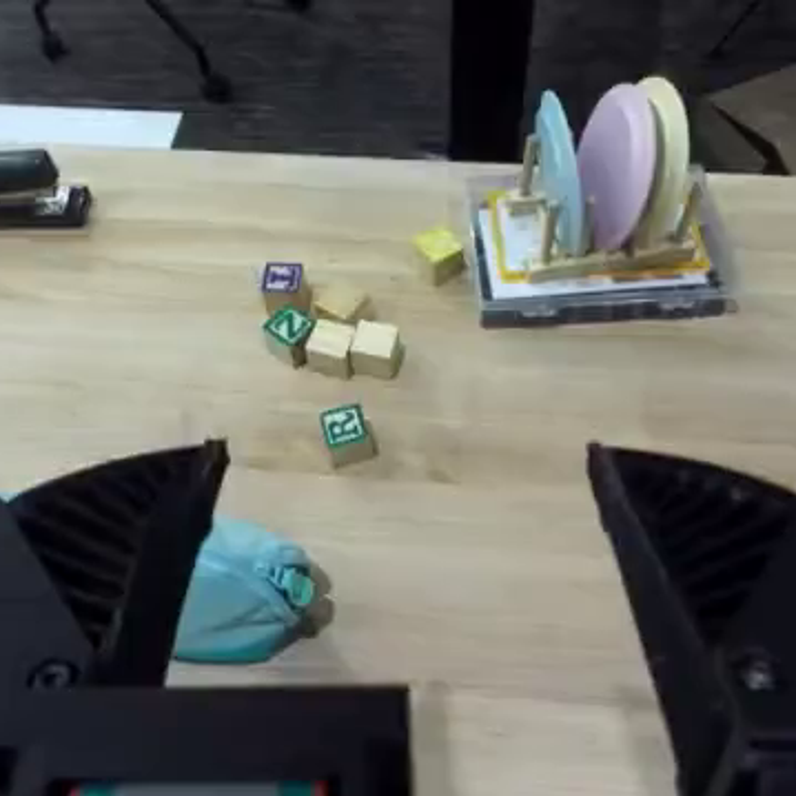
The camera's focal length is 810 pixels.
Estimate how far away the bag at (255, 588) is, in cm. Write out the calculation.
Actual size ≈ 8.1 cm
Opposite edges: (234, 662), (271, 532)
Size in pixels = √((271 − 234)² + (662 − 532)²) = 135 px
Depth = focal length × actual size ÷ size in pixels = 810 × 8.1 ÷ 135 = 48.6 cm
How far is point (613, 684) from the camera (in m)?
0.488
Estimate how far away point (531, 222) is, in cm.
63.1
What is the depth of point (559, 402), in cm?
59.1
